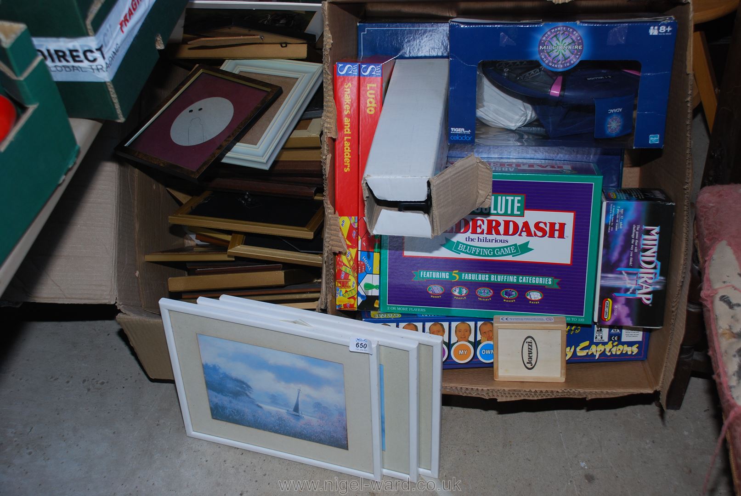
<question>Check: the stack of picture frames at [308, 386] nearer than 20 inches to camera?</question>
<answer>no</answer>
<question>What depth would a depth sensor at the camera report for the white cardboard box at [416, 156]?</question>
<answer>39.4 inches</answer>
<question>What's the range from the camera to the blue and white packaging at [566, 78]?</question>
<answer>45.0 inches</answer>
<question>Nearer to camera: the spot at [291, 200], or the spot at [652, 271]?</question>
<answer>the spot at [652, 271]</answer>
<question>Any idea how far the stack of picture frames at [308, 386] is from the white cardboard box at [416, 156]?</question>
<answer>14.6 inches</answer>
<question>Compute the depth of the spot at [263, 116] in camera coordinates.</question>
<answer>49.3 inches</answer>
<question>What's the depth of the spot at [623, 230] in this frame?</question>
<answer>45.2 inches</answer>
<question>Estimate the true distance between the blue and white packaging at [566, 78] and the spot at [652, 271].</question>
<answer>11.7 inches</answer>
